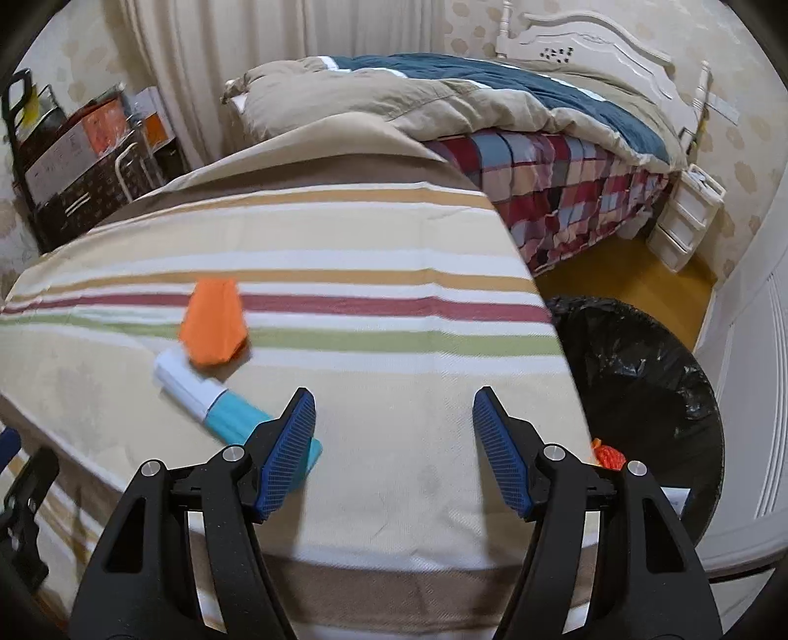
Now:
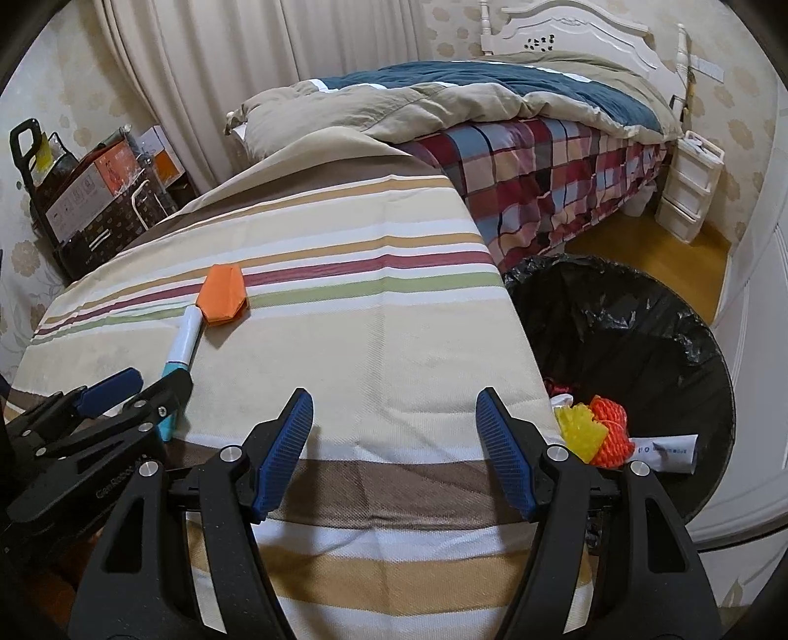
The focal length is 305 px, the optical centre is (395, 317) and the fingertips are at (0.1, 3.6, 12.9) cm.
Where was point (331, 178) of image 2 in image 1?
[351, 174]
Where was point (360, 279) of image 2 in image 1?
[398, 327]
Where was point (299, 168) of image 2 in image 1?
[313, 155]
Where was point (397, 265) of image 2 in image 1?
[444, 314]
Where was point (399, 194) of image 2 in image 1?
[436, 210]
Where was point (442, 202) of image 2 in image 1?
[488, 230]
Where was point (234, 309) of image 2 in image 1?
[231, 350]
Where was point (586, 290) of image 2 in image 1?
[604, 335]
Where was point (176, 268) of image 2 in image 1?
[155, 264]
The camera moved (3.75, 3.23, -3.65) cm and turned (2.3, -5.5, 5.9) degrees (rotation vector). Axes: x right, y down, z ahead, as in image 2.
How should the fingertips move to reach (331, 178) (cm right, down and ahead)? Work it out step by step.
In image 1: (351, 174)
Lens distortion: small
Without the rotation = (351, 174) rotated by (-2.3, 5.5, -5.9) degrees = (368, 194)
Shift in x = 368 - 331 = 37 px
Pixels from centre = 368 - 395 = -27 px
Depth = (focal length * move right - pixels from centre * move ahead) / shift = (305 * 3.75 - (-27) * (-3.65)) / 37 = (1143.75 - 98.55) / 37 = 1045.2 / 37 = 28.2 cm
Right of the camera ~ -6.4 cm
Down from the camera ~ -14.2 cm
From the fingertips = (right, down, depth) - fingertips = (-6.4, -14.2, 28.2) - (0.1, 3.6, 12.9) = (-6.5, -17.8, 15.3) cm
Between the fingers? no
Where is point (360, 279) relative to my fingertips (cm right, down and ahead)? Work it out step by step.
In image 1: (398, 327)
Lens distortion: small
Without the rotation = (398, 327) rotated by (-2.3, 5.5, -5.9) degrees = (429, 337)
Shift in x = 429 - 360 = 69 px
Pixels from centre = 429 - 395 = 34 px
Depth = (focal length * move right - pixels from centre * move ahead) / shift = (305 * 3.75 - 34 * (-3.65)) / 69 = (1143.75 - (-124.1)) / 69 = 1267.85 / 69 = 18.4 cm
Right of the camera = (x - centre x) * depth / focal length = (360 - 395) * 18.4 / 305 = -2.1 cm
Down from the camera = (y - centre y) * depth / focal length = (279 - 317) * 18.4 / 305 = -2.3 cm
From the fingertips = (right, down, depth) - fingertips = (-2.1, -2.3, 18.4) - (0.1, 3.6, 12.9) = (-2.2, -5.9, 5.5) cm
Between the fingers? no
